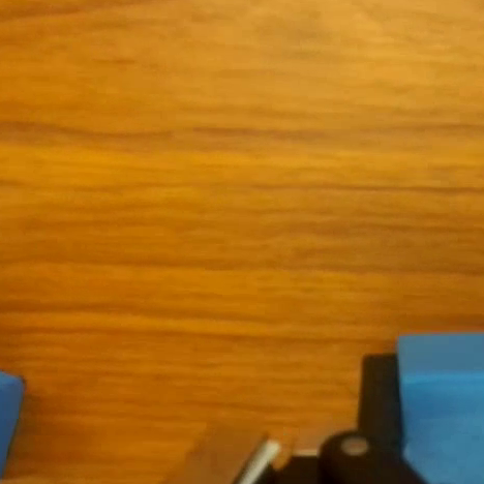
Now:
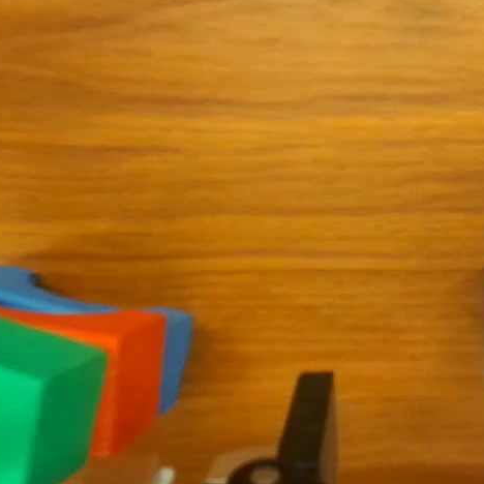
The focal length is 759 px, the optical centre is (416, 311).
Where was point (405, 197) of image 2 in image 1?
[277, 250]
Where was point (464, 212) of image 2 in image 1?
[346, 271]
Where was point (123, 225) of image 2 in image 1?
out of view
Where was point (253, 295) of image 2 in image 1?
[97, 358]
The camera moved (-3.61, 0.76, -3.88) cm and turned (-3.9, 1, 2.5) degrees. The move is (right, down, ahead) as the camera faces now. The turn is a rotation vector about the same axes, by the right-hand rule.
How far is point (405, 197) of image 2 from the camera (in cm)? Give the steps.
Same point in image 1: (277, 250)
Lens distortion: small
Without the rotation = (277, 250) rotated by (3.9, -1, -2.5) degrees = (258, 204)
Shift in x = 258 − 405 = -147 px
Pixels from centre = 258 − 416 = -158 px
Depth = (focal length × move right − pixels from centre × move ahead) / shift = (759 × (-3.61) − (-158) × (-3.88)) / (-147) = (-2739.99 − 613.04) / (-147) = -3353.03 / (-147) = 22.8 cm
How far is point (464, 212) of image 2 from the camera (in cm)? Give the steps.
Same point in image 1: (346, 271)
Lens distortion: small
Without the rotation = (346, 271) rotated by (3.9, -1, -2.5) degrees = (329, 222)
Shift in x = 329 − 464 = -135 px
Pixels from centre = 329 − 416 = -87 px
Depth = (focal length × move right − pixels from centre × move ahead) / shift = (759 × (-3.61) − (-87) × (-3.88)) / (-135) = (-2739.99 − 337.56) / (-135) = -3077.55 / (-135) = 22.8 cm
